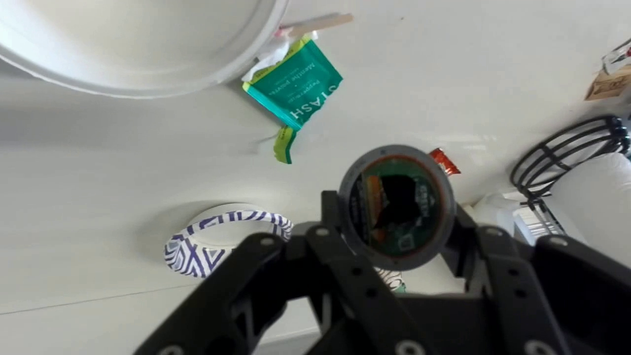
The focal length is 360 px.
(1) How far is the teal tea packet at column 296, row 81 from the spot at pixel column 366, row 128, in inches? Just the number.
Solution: 4.3
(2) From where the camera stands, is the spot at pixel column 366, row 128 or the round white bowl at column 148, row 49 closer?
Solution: round white bowl at column 148, row 49
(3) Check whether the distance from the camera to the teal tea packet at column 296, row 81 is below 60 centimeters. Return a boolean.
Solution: true
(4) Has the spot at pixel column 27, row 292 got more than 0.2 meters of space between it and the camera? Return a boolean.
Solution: true
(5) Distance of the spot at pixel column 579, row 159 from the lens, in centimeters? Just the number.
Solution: 49.6
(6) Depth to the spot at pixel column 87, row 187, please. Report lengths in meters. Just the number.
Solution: 0.329
